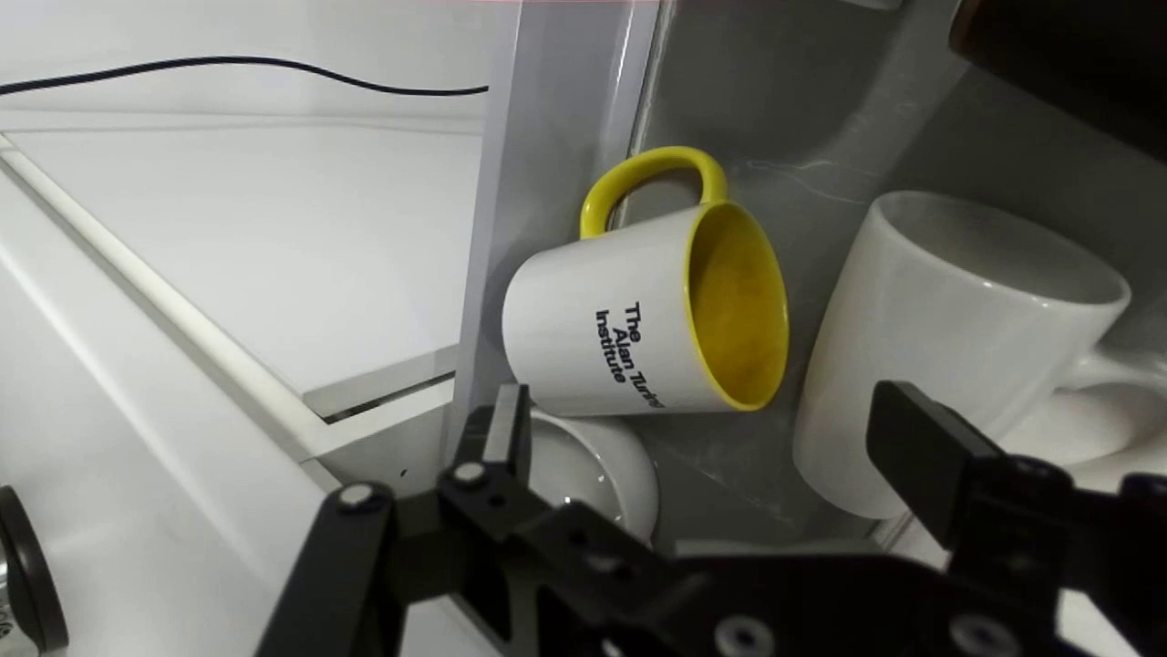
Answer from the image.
1. With the plain white mug at (974, 308) as reference, choose right or left: where is the yellow-handled mug at (645, 325) in the image?
1: left
2: right
1
2. Is the yellow-handled mug at (645, 325) less wide than 0.09 meters?
1: Yes
2: No
2
